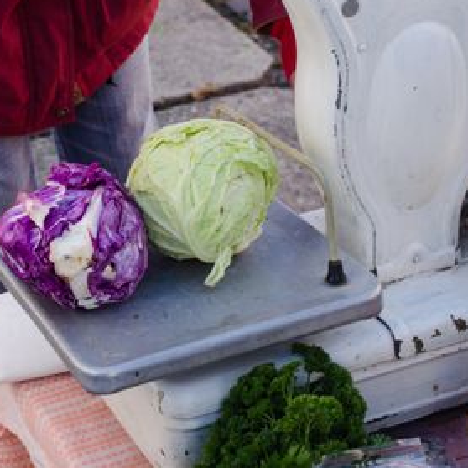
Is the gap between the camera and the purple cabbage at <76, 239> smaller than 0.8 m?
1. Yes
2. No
2.
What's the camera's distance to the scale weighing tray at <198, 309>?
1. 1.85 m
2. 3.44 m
1.
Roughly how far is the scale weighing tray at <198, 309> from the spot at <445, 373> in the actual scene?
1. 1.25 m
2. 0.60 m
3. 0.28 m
3.
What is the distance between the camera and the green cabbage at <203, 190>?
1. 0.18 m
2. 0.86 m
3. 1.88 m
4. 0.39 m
3.
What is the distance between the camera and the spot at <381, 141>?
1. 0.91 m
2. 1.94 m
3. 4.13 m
2.
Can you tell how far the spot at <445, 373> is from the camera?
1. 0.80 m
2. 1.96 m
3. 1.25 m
2.
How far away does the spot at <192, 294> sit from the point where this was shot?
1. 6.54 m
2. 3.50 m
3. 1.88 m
3.
